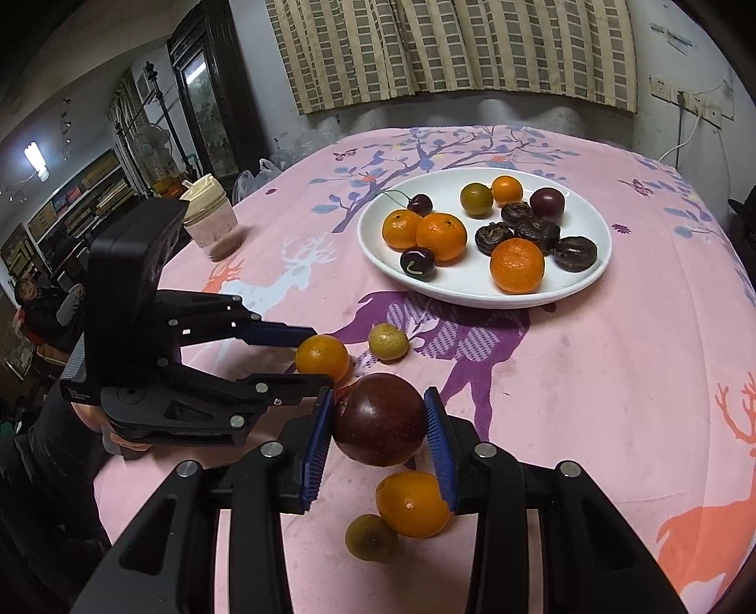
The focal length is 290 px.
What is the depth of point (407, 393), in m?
0.109
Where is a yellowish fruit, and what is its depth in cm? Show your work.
Position in the image: (387, 342)
Opposite edges: (373, 327), (401, 356)
Size in pixels = √((401 - 373)² + (356 - 327)²) = 40 px
Real size ≈ 2.8 cm
Depth = focal length × real size / size in pixels = 290 × 2.8 / 40 = 20.3 cm
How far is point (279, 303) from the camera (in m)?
0.282
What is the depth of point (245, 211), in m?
0.493
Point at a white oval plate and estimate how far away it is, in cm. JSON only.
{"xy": [466, 282], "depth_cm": 23.2}
